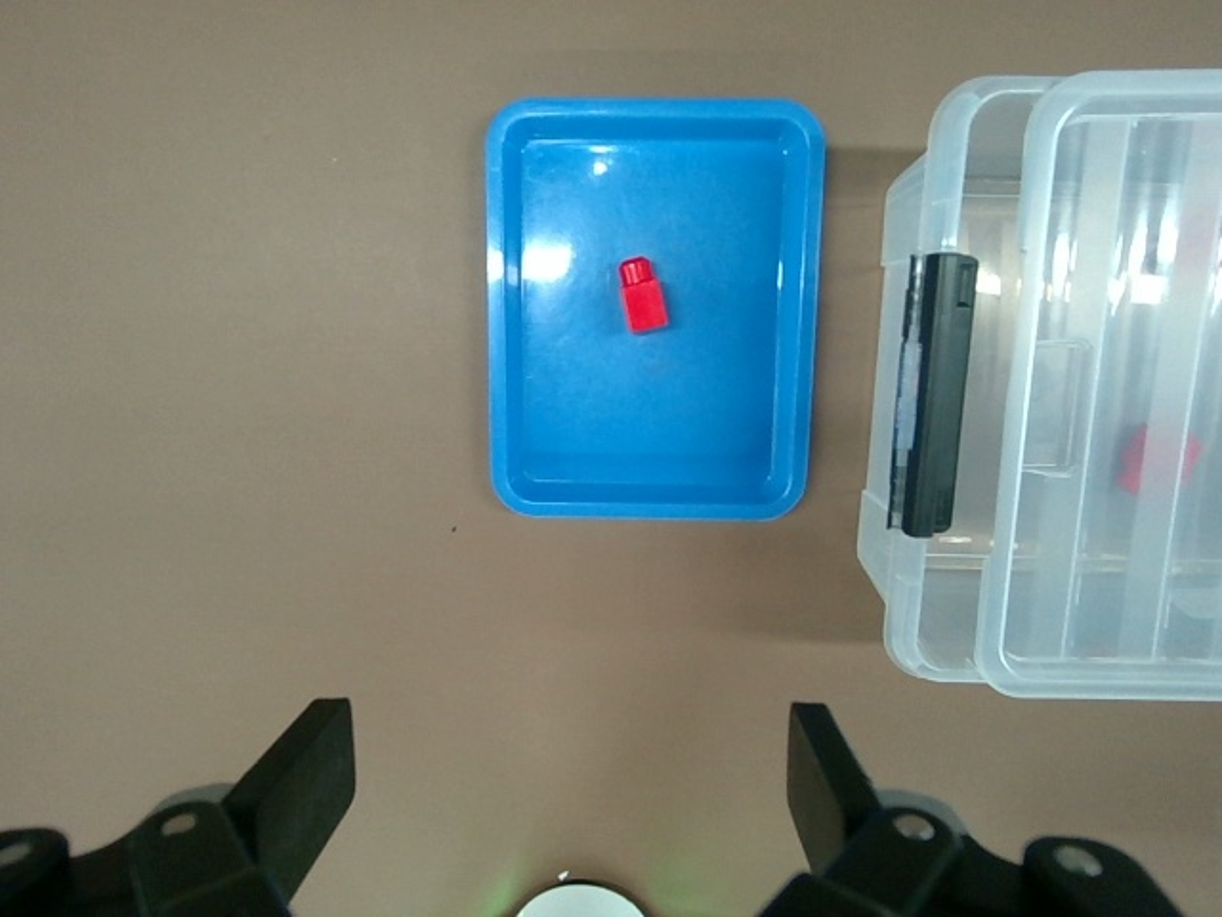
### what move in the camera's directions, left/right, up/down and forward/back, gets the red block at pixel (644,297) to where the blue tray at pixel (503,308) is?
11.5 centimeters to the left, 0.7 centimeters down, 1.2 centimeters forward

### Do you think the blue tray at pixel (503,308) is too wide for the gripper fingers if they open to 40 centimeters? (Y/N)
N

